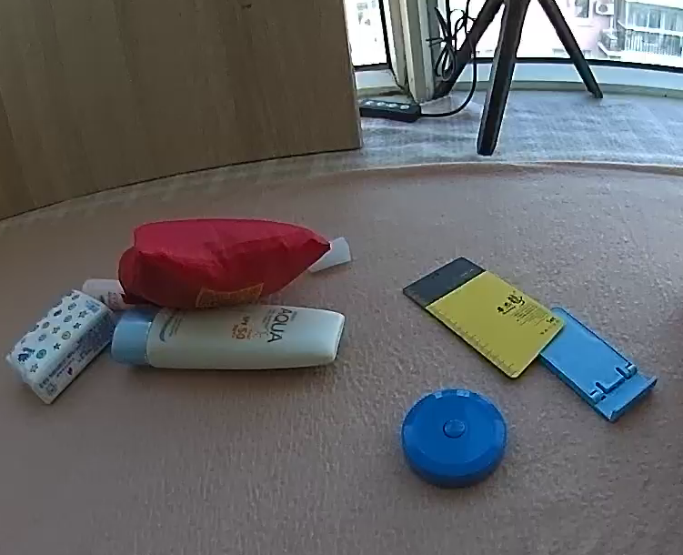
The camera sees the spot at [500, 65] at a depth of 46 cm.
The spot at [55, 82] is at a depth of 51 cm.
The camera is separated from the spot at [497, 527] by 22 cm.
